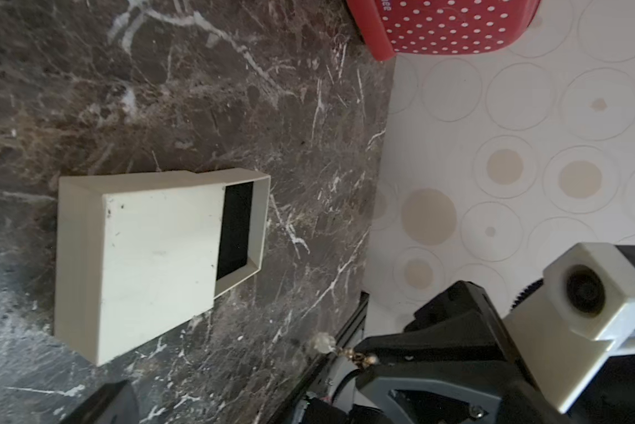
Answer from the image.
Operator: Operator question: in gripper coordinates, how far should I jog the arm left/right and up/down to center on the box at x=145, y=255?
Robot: left 8.4 cm, down 2.3 cm
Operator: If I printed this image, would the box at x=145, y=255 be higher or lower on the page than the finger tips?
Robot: higher
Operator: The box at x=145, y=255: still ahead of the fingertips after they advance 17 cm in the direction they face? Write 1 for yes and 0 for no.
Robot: 0
